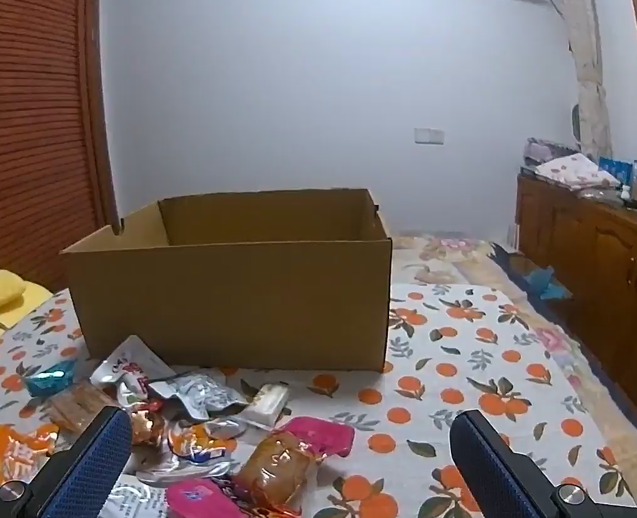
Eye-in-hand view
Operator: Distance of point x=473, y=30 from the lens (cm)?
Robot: 184.9cm
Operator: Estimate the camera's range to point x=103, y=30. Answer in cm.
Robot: 187.5cm
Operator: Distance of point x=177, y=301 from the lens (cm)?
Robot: 31.7cm
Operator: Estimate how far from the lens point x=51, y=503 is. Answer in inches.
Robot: 2.0in
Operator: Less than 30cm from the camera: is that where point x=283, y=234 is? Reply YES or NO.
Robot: NO
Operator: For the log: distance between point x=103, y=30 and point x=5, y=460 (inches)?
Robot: 103.0in
